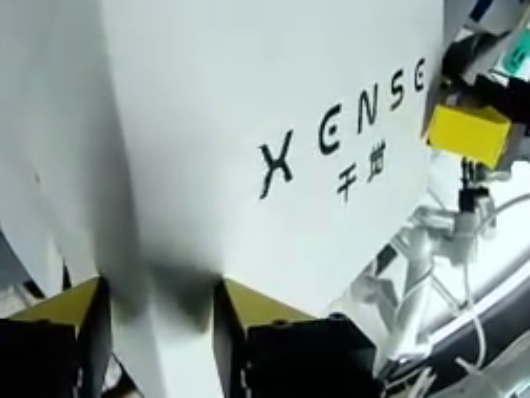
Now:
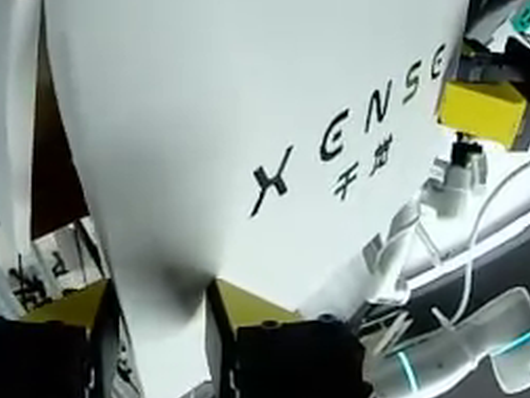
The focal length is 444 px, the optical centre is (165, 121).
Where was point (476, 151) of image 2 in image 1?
[482, 196]
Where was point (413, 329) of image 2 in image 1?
[439, 383]
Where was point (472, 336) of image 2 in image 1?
[500, 376]
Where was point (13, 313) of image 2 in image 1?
hidden
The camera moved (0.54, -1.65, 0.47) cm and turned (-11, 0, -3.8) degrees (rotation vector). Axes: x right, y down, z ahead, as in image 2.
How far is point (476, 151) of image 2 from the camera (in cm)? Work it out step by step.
Same point in image 1: (482, 196)
Lens distortion: too large to triangulate
Estimated depth ≈ 121.2 cm
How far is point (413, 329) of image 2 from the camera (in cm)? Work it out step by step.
Same point in image 1: (439, 383)
Lens distortion: too large to triangulate
Estimated depth ≈ 452.2 cm
